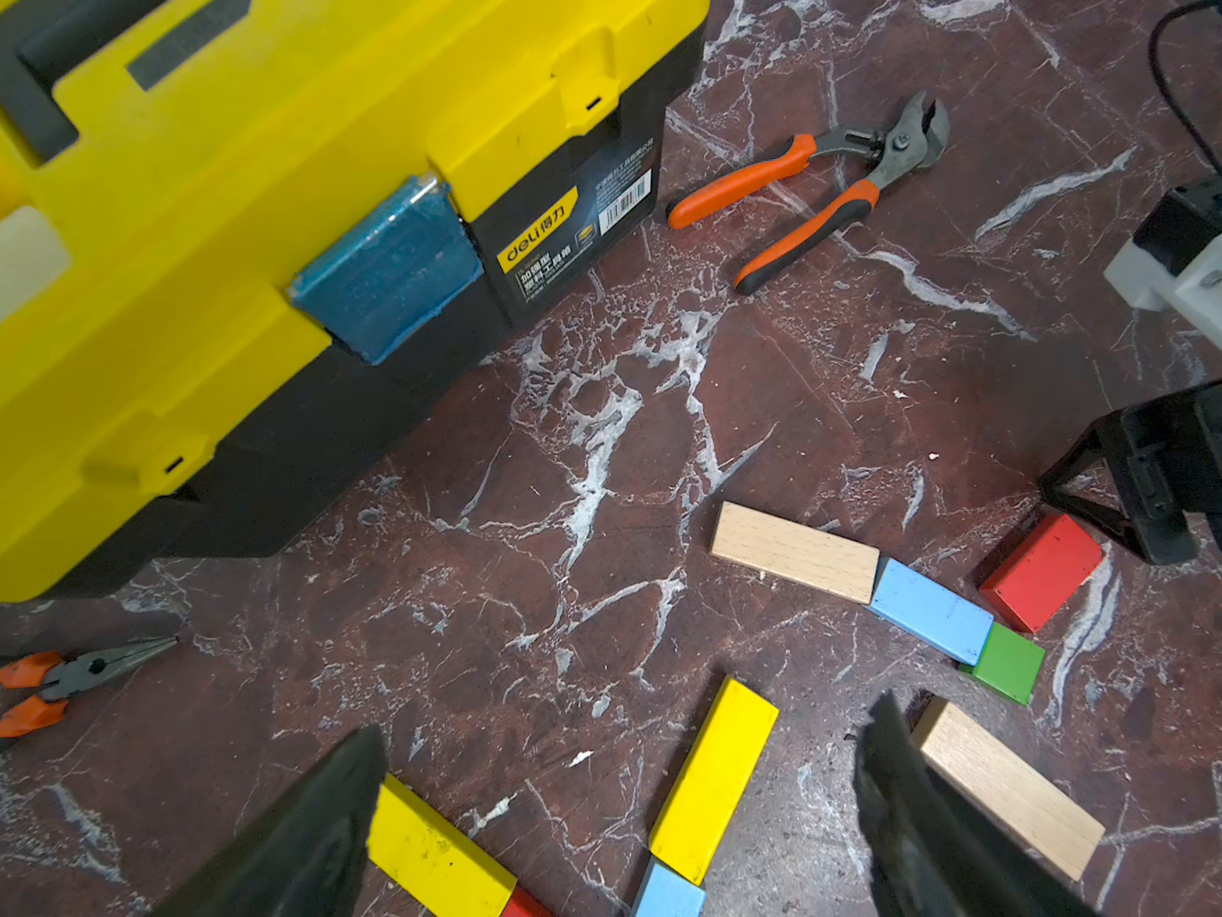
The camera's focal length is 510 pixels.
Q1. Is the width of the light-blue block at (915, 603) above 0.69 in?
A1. Yes

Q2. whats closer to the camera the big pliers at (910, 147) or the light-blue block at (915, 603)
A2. The light-blue block

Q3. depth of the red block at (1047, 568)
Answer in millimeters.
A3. 283 mm

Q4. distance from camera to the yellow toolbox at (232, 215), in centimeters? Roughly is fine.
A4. 15 cm

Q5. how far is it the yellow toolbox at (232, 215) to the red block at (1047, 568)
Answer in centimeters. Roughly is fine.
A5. 40 cm

